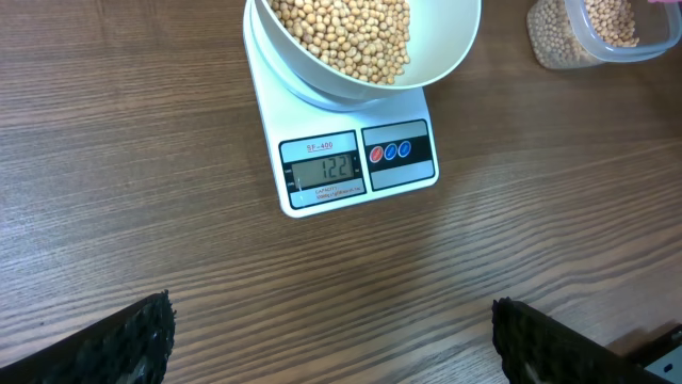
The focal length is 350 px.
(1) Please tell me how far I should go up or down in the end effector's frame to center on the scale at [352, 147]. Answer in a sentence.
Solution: You'd move 2.3cm down.
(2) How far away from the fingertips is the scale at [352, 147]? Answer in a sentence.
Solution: It's 21.1cm.
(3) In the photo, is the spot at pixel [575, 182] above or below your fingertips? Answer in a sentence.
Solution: In the photo, the spot at pixel [575, 182] is above the fingertips.
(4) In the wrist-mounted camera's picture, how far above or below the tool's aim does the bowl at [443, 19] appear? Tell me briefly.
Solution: 7.5cm up relative to the gripper axis.
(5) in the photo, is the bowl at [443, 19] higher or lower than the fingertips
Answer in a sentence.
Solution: In the photo, the bowl at [443, 19] appears higher than the fingertips.
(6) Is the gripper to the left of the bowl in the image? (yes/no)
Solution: Yes.
